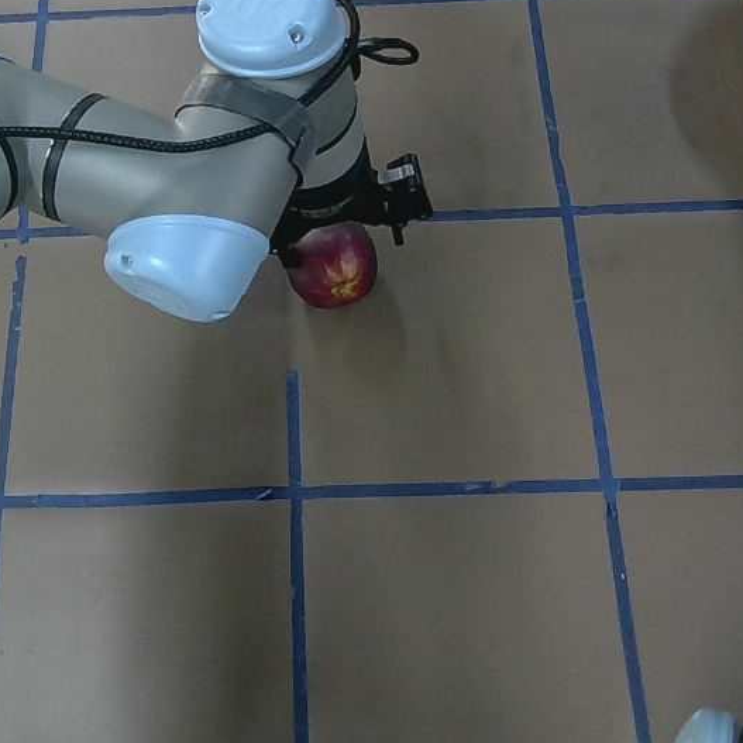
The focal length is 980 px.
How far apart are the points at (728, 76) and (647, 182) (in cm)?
14.1
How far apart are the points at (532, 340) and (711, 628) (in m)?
0.249
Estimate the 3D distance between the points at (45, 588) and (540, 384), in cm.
42.8
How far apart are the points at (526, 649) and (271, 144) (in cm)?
45.8
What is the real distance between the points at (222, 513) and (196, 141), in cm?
38.7
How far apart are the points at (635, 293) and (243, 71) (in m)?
0.479
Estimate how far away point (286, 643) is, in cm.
73.9
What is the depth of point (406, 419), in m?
0.805
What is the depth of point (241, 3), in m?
0.516
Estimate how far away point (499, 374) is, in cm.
81.6
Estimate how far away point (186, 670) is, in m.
0.739
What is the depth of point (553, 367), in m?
0.817
